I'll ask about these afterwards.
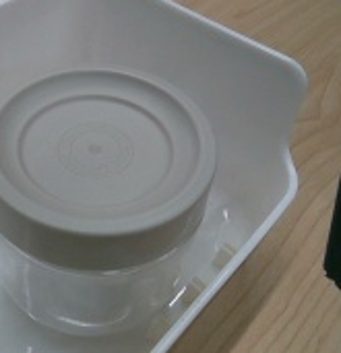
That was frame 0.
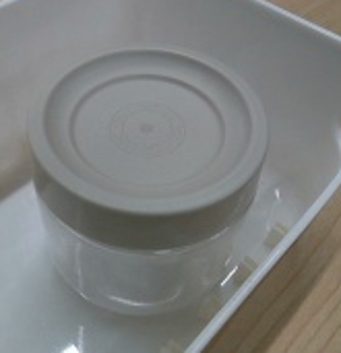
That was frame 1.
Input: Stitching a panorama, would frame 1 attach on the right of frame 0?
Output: no
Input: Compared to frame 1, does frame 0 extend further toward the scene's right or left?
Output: right
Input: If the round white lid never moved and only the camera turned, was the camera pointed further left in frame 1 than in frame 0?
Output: yes
